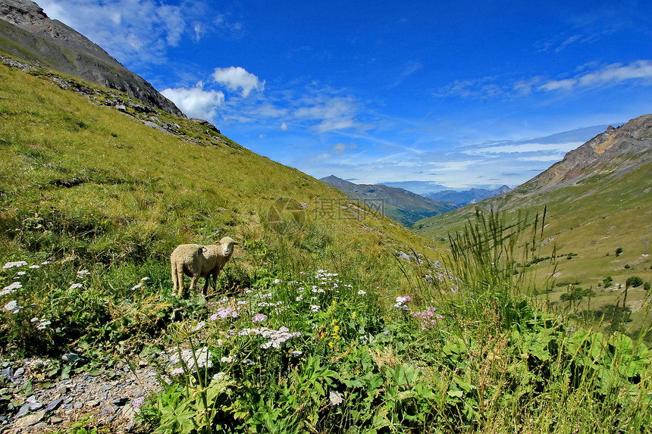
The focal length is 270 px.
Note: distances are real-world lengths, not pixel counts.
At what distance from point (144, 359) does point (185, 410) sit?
65.0 inches

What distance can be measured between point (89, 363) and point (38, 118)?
18.9 m

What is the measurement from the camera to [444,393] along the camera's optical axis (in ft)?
7.14

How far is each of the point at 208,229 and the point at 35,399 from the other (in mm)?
6527

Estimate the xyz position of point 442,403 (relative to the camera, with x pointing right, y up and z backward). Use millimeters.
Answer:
(945, -1515, -2189)

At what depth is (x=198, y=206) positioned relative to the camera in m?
10.9

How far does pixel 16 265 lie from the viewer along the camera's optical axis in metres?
4.07

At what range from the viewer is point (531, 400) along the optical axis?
2293 millimetres

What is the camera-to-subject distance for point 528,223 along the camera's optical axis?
370cm

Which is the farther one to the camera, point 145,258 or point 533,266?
point 145,258

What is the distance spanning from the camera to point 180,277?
4730 mm

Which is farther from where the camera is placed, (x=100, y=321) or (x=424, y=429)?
(x=100, y=321)

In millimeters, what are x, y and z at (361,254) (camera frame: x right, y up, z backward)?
(1317, -1388, -10070)

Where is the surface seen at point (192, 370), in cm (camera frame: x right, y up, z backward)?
(-120, -138, -243)

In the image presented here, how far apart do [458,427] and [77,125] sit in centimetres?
2324

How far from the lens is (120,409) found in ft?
8.64

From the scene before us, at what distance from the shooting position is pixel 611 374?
7.20ft

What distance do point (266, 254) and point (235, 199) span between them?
7877 mm

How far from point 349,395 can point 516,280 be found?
2.73m

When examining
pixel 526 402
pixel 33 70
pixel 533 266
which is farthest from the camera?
pixel 33 70

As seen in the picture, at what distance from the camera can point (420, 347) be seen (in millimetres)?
3408

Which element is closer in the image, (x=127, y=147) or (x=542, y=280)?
(x=542, y=280)

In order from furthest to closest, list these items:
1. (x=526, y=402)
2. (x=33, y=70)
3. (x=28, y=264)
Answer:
(x=33, y=70), (x=28, y=264), (x=526, y=402)
